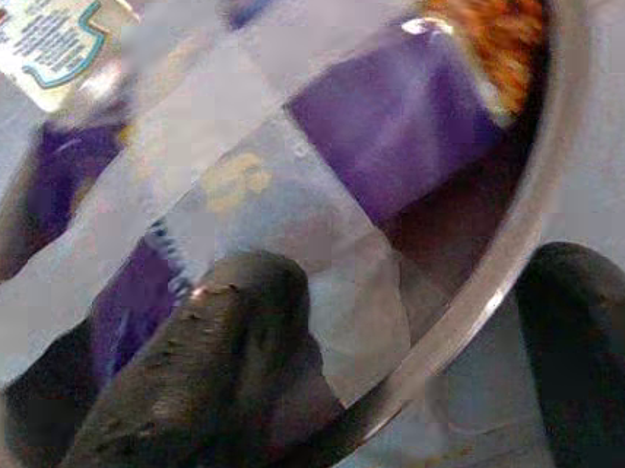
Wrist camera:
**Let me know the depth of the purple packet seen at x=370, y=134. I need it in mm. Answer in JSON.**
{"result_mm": 102}

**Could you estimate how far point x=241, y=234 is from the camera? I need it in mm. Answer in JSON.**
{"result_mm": 112}

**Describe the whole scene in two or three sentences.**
A blurry close-up shows a round container with a metallic-looking rim holding plastic packets with purple and clear parts. One packet near the top right shows orange-brown bits inside, and a printed label is visible at the top left. Dark, rounded gripper fingers reach in from the bottom, one inside the container and one outside its rim.

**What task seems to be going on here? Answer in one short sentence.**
The gripper seems to be picking up or placing a packet in a round container.

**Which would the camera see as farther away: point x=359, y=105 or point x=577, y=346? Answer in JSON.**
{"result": "point x=359, y=105"}

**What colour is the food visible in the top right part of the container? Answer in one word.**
Orange

